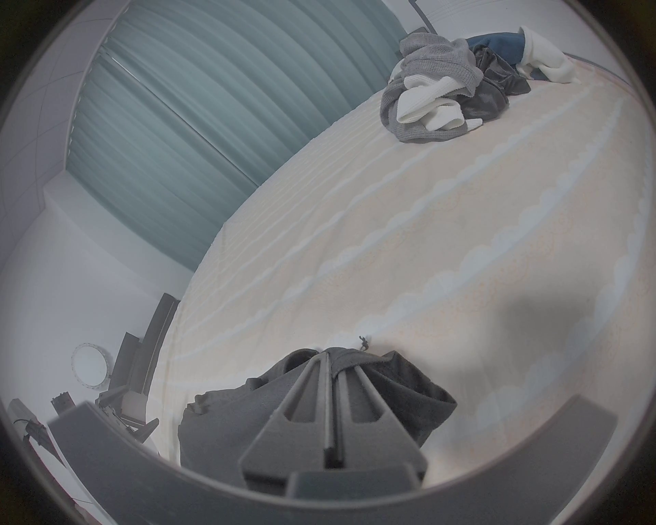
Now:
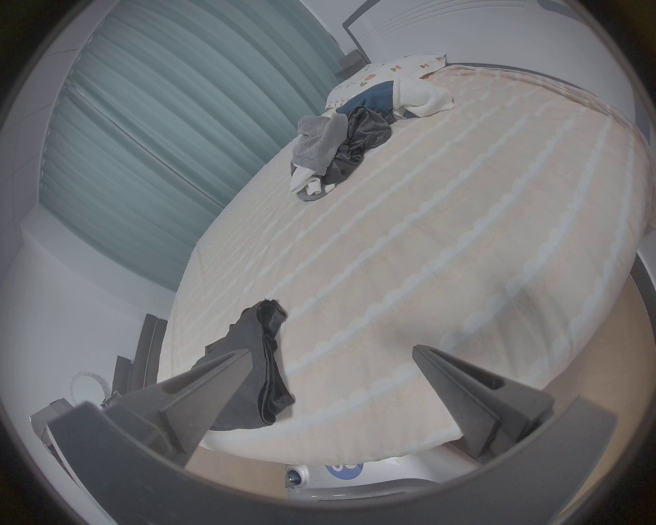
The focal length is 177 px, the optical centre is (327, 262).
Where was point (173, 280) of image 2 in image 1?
[195, 260]
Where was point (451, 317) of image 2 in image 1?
out of view
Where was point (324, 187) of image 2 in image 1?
[465, 119]
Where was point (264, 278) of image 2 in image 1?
[345, 275]
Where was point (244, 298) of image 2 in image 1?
[285, 312]
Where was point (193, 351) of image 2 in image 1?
[189, 369]
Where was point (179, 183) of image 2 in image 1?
[212, 156]
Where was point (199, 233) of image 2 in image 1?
[229, 214]
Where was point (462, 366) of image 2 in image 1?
on the gripper
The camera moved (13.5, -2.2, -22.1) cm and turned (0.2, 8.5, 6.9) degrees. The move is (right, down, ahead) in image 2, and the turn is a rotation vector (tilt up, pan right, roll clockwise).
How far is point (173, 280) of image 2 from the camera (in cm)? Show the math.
Same point in image 1: (195, 260)
Lens distortion: too large to triangulate
Depth ≈ 195.2 cm
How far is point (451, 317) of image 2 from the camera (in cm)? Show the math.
Same point in image 1: out of view, so can't triangulate
Depth ≈ 15.0 cm
